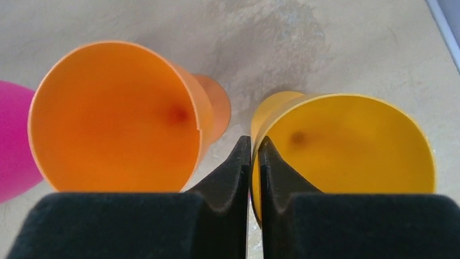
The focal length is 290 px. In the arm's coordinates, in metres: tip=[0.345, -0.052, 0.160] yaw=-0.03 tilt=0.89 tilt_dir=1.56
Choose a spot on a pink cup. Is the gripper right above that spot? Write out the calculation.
Pink cup: pixel (5, 174)
Where the gripper would land: (259, 125)
Offset right in the image ~ -0.128 m
Offset up in the image ~ -0.017 m
Image right, in the arm's axes = (cos(yaw), sin(yaw)) = (cos(-0.03), sin(-0.03)) = (1.000, -0.030)
Image up, in the arm's axes = (-sin(yaw), cos(yaw)) = (0.030, 1.000)
Move = offset right * image right + offset up * image up = -0.128 * (1.000, -0.030) + (-0.017) * (0.030, 1.000) = (-0.129, -0.013) m
Goal = tip + move = (0.345, -0.052) + (-0.129, -0.013) = (0.216, -0.065) m
Distance to move = sqrt((-0.129)**2 + (-0.013)**2) = 0.130 m
Lined up (within 0.02 m)? 0.130 >= 0.02, so no
